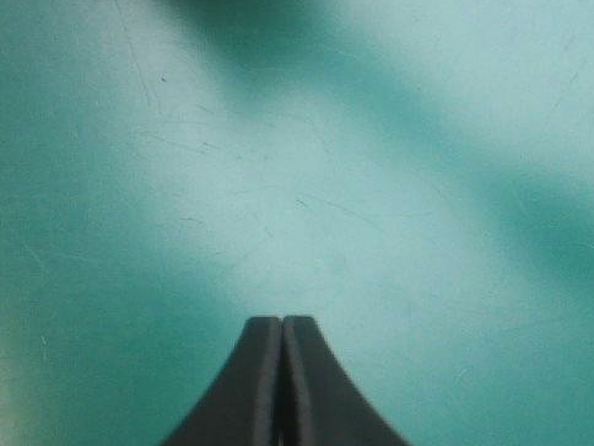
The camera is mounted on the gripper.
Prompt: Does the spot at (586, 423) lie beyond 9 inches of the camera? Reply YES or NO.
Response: YES

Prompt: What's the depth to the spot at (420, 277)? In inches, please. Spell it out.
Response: Thirteen inches

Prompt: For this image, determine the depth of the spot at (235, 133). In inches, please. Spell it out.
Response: Thirteen inches

